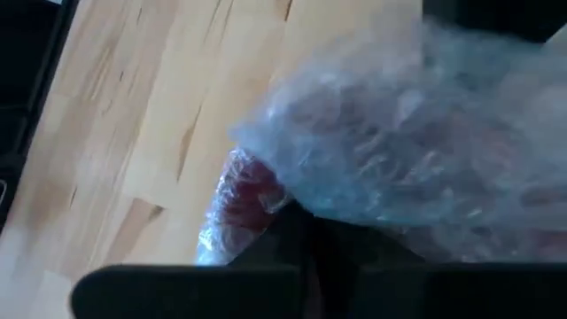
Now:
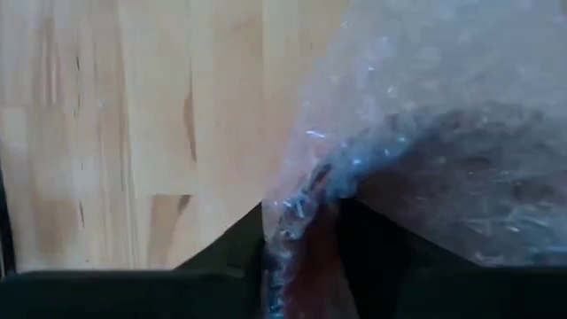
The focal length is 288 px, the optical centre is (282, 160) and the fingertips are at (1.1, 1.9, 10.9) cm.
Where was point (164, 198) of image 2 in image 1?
[142, 204]
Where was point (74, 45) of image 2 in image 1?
[124, 62]
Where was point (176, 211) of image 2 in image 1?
[147, 219]
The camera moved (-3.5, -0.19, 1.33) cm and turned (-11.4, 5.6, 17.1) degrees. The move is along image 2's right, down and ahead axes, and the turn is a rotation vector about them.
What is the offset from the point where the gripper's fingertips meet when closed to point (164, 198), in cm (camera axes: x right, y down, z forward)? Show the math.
In image 1: (142, 204)
Lens distortion: small
Without the rotation = (142, 204) rotated by (11.4, -5.6, -17.1) degrees = (121, 192)
Shift in x = 121 - 164 = -43 px
Pixels from centre = 121 - 282 = -161 px
Depth = (focal length · move right - pixels from centre · move ahead) / shift = (288 · (-3.5) - (-161) · 1.33) / (-43) = (-1008 - (-214.13)) / (-43) = -793.87 / (-43) = 18.5 cm
Right of the camera = (x - centre x) · depth / focal length = (164 - 282) · 18.5 / 288 = -7.6 cm
Down from the camera = (y - centre y) · depth / focal length = (198 - 160) · 18.5 / 288 = 2.4 cm
Offset = (right, down, depth) - fingertips = (-7.6, 2.4, 18.5) - (1.1, 1.9, 10.9) = (-8.7, 0.5, 7.6) cm
Between the fingers? no
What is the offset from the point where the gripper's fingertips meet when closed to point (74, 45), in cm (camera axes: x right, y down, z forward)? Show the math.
In image 1: (124, 62)
Lens distortion: small
Without the rotation = (124, 62) rotated by (11.4, -5.6, -17.1) degrees = (36, 49)
Shift in x = 36 - 74 = -38 px
Pixels from centre = 36 - 282 = -246 px
Depth = (focal length · move right - pixels from centre · move ahead) / shift = (288 · (-3.5) - (-246) · 1.33) / (-38) = (-1008 - (-327.18)) / (-38) = -680.82 / (-38) = 17.9 cm
Right of the camera = (x - centre x) · depth / focal length = (74 - 282) · 17.9 / 288 = -12.9 cm
Down from the camera = (y - centre y) · depth / focal length = (45 - 160) · 17.9 / 288 = -7.1 cm
Offset = (right, down, depth) - fingertips = (-12.9, -7.1, 17.9) - (1.1, 1.9, 10.9) = (-14.0, -9.0, 7.0) cm
Between the fingers? no
